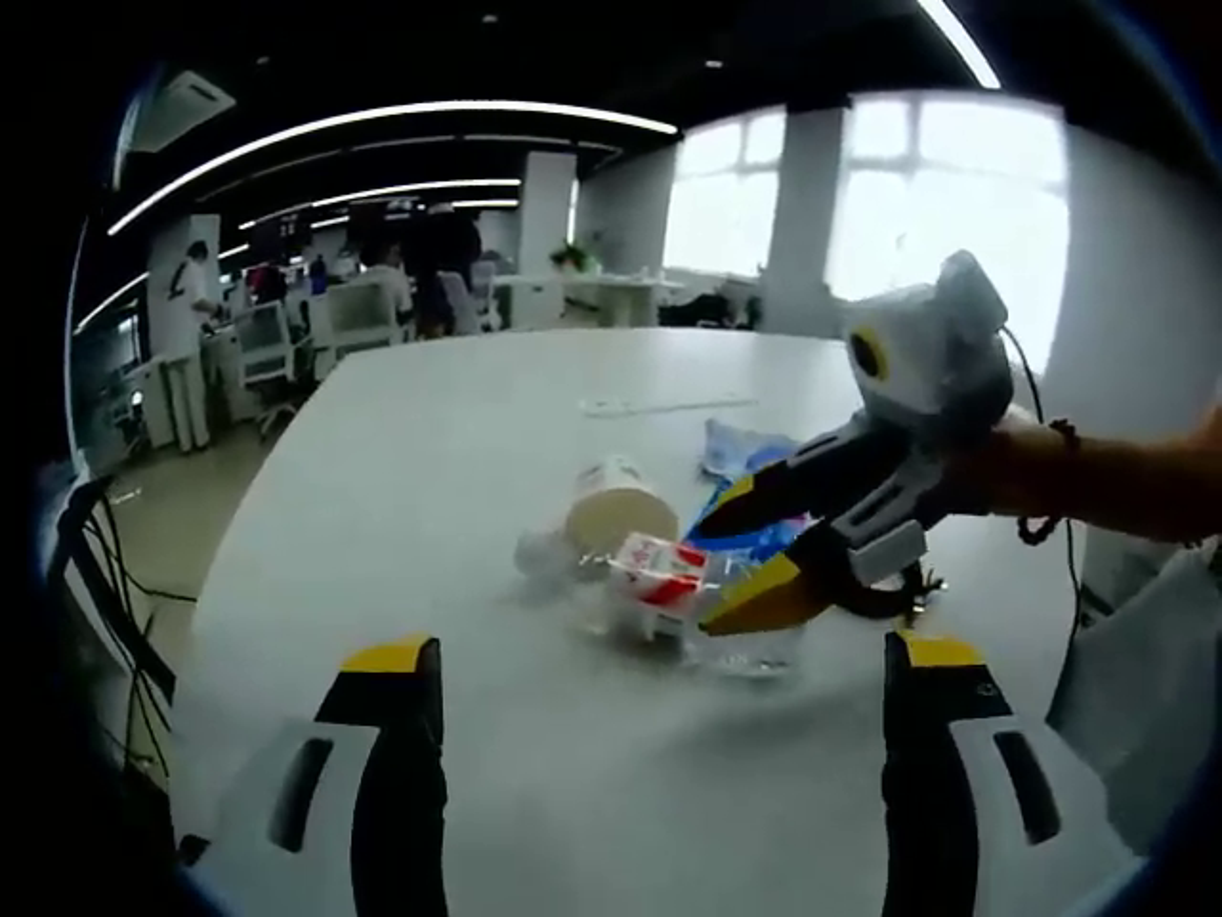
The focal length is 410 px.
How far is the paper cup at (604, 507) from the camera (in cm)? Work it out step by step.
Actual size ~ 5.8 cm
Opposite edges: (568, 517), (657, 494)
Apparent size = sqrt((657 - 568)**2 + (517 - 494)**2) = 92 px
Distance from the camera = focal length * actual size / apparent size = 410 * 5.8 / 92 = 25.8 cm
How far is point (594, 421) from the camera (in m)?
0.501
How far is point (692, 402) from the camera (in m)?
0.602
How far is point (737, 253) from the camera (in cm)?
329.0
